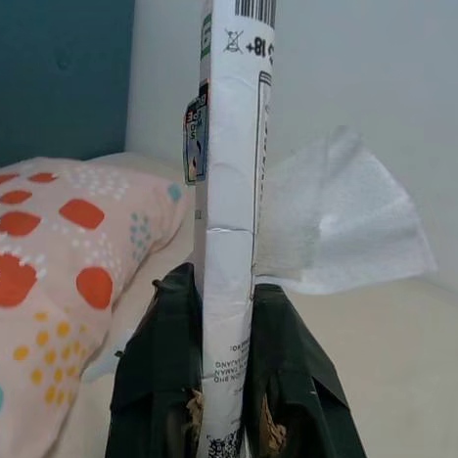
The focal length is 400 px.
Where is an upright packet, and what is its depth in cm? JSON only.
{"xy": [232, 196], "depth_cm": 6.8}
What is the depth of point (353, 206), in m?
0.106
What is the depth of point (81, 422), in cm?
41.6
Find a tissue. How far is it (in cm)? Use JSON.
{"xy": [339, 219], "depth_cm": 10.6}
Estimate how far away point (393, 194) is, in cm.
10.6
